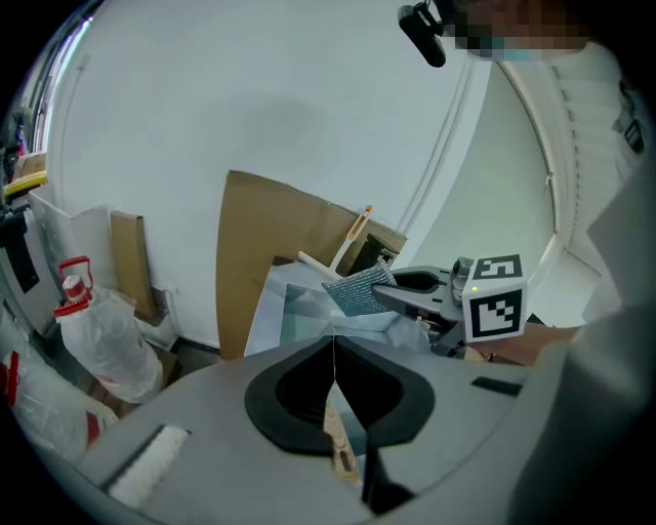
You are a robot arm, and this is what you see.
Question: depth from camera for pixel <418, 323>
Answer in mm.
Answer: 438mm

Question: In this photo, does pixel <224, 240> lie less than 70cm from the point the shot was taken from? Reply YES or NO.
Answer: YES

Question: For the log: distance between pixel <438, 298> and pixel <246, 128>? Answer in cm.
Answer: 56.9cm

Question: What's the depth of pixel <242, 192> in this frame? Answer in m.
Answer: 0.392m

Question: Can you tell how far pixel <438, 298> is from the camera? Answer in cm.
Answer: 16.4cm

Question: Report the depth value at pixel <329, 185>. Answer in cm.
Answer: 43.2cm

